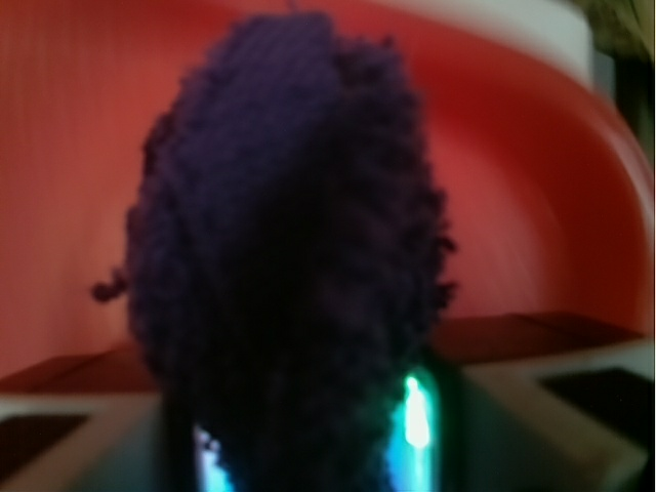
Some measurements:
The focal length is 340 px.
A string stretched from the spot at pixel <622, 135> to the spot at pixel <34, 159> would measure 132 mm.
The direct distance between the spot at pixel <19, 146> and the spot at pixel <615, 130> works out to 134 mm.
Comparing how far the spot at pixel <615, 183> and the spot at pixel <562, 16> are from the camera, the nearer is the spot at pixel <615, 183>.
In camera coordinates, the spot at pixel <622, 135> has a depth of 67 mm.
